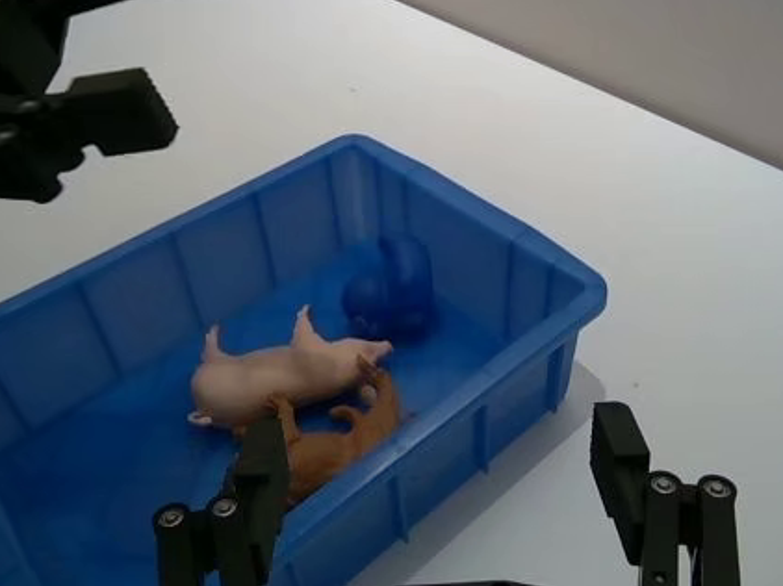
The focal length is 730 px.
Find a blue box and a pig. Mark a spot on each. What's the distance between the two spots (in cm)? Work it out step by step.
Blue box: at (47, 403), depth ≈ 34.0 cm
Pig: at (312, 369), depth ≈ 33.8 cm
Offset across the image ≈ 12.6 cm
Depth offset = 34.0 - 33.8 = 0.2 cm
Straight-line distance = √(offset across the image² + depth offset²) = √(12.6² + 0.2²) = 12.6 cm
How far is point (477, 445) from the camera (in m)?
0.308
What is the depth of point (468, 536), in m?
0.303
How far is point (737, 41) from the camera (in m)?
0.482
